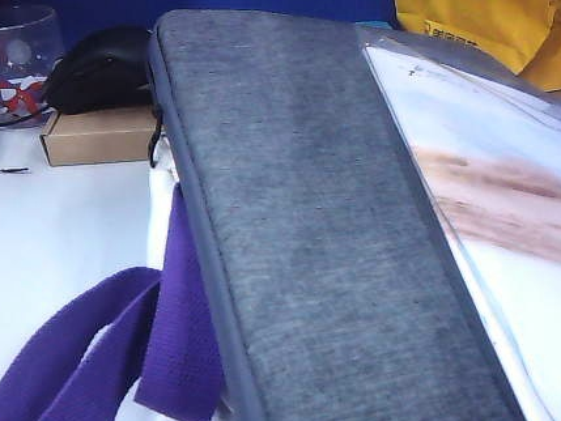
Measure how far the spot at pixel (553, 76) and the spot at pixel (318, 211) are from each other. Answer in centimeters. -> Around 30.5 cm, point to point.
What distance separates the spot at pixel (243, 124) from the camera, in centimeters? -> It's about 28.5 cm away.
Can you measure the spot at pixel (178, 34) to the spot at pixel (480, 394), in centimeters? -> I'd say 27.0 cm.
